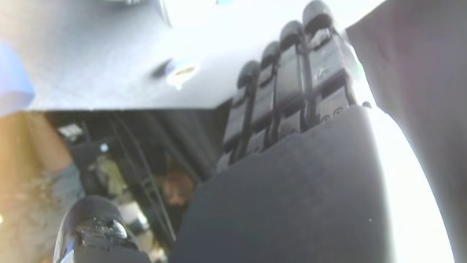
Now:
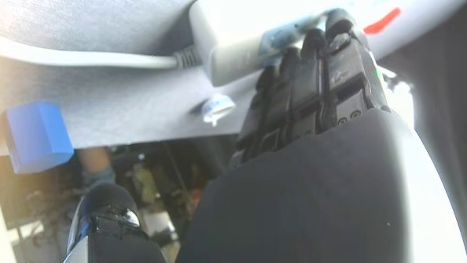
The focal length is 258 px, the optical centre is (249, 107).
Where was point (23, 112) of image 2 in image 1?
out of view
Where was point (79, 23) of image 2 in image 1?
out of view
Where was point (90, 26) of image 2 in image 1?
out of view
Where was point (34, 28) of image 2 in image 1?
out of view
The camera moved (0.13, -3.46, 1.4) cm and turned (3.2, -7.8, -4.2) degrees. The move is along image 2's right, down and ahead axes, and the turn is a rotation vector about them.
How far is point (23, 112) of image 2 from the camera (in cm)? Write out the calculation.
Match in image 1: out of view, so can't triangulate
Depth ≈ 14.1 cm
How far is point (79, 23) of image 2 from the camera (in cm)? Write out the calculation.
Match in image 1: out of view, so can't triangulate
Depth ≈ 11.2 cm
